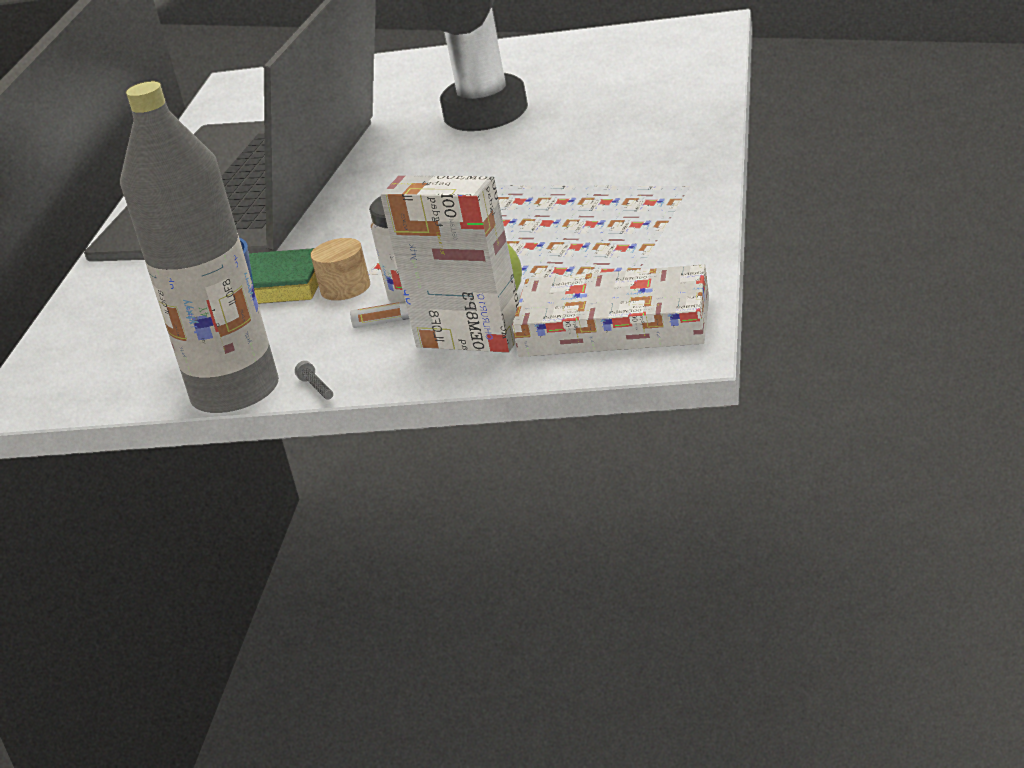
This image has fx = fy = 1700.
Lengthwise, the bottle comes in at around 0.32 m.
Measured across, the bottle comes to 0.09 m.
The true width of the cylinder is 0.05 m.
